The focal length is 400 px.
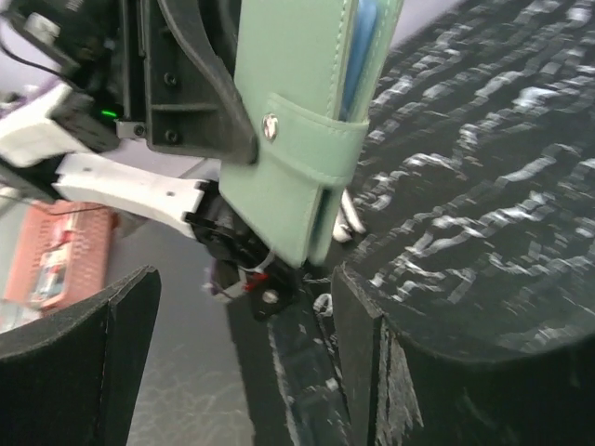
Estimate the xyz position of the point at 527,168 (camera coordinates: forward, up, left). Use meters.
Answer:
(0.469, 0.061, -0.255)

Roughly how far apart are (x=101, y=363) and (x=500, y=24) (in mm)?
692

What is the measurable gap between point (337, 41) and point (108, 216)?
2.863 feet

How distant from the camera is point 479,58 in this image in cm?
59.0

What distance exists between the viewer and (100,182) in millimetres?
507

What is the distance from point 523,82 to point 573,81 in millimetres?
52

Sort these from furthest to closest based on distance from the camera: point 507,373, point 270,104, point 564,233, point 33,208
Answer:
point 33,208 → point 564,233 → point 270,104 → point 507,373

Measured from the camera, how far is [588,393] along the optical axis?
0.040 metres

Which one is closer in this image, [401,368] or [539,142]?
[401,368]

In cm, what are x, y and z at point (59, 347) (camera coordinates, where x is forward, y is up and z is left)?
(7.3, -2.4, 4.6)

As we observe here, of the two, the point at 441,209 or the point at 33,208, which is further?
the point at 33,208

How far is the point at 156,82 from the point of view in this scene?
8.02 inches

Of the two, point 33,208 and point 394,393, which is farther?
point 33,208

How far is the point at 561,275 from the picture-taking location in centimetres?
39.7

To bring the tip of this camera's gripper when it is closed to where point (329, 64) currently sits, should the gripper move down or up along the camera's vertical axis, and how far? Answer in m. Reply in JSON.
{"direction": "up", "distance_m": 0.068}

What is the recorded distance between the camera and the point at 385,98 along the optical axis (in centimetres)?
64.5

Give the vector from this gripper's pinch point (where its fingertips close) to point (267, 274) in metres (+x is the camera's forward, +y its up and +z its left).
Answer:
(0.413, -0.053, 0.023)

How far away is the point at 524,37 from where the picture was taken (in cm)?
57.0

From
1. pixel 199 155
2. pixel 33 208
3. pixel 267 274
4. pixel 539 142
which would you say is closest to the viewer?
pixel 199 155

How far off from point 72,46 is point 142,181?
271 mm

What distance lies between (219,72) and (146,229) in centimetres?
68.4

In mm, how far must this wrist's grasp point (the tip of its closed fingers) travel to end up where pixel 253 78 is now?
80

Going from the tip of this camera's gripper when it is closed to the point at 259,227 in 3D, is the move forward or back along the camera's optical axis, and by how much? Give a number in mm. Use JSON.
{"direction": "forward", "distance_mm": 25}

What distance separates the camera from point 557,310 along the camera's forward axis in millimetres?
384

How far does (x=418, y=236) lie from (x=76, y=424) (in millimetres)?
454

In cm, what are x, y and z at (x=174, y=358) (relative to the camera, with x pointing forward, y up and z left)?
(58.3, -20.1, 18.4)

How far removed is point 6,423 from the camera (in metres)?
0.057
